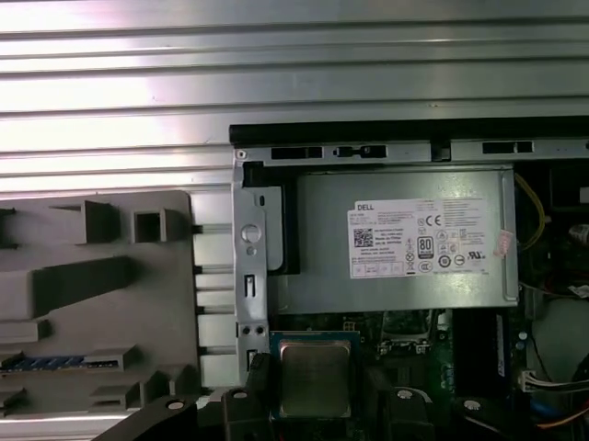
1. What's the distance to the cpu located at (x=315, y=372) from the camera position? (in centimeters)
14.9 centimeters.
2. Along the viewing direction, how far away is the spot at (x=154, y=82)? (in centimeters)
36.0 centimeters.
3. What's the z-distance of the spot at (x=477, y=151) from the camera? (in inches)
7.6 inches.
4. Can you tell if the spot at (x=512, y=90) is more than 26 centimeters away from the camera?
Yes.
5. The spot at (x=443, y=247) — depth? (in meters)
0.201 meters.
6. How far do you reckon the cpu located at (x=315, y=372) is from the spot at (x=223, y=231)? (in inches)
9.0 inches.
